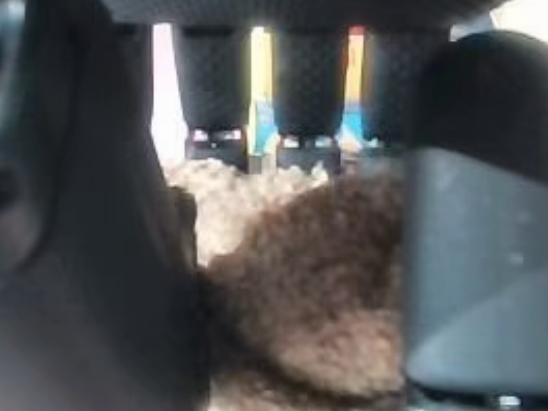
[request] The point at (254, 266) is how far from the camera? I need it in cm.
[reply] ~8.6 centimetres.
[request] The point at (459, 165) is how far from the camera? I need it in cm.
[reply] ~7.0 centimetres.
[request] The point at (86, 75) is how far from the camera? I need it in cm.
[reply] ~6.1 centimetres.
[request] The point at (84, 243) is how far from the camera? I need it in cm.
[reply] ~6.4 centimetres.
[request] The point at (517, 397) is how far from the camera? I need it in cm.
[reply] ~7.0 centimetres.
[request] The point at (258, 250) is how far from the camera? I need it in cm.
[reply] ~8.6 centimetres.
